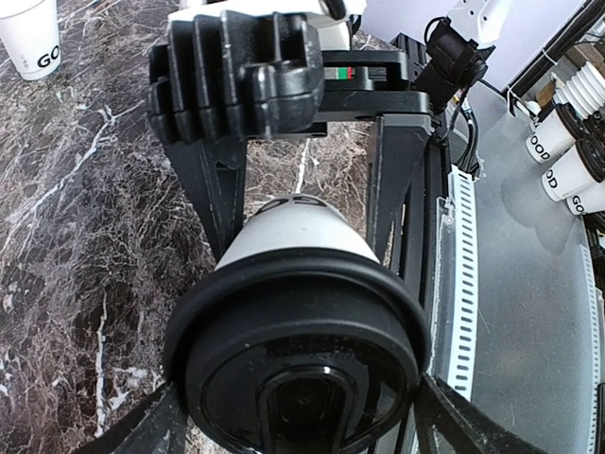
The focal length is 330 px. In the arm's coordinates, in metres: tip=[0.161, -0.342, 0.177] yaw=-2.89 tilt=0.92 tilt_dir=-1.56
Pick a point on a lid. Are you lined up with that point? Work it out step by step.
Lid: at (298, 370)
Going straight down, the gripper lands at: (302, 400)
Error right in the picture ~ -0.007 m
Error up in the picture ~ 0.009 m
Picture right, in the arm's axes = (cos(yaw), sin(yaw)) = (cos(-2.89), sin(-2.89)) = (-0.969, -0.249)
Picture up, in the arm's axes = (-sin(yaw), cos(yaw)) = (0.249, -0.969)
Move = error right * picture right + error up * picture up = -0.007 * (-0.969, -0.249) + 0.009 * (0.249, -0.969) = (0.009, -0.007) m
New position = tip + move = (0.161, -0.342) + (0.009, -0.007) = (0.170, -0.349) m
Distance to move = sqrt(0.009**2 + (-0.007)**2) = 0.011 m
Lined up (within 0.02 m)? 0.011 < 0.02, so yes
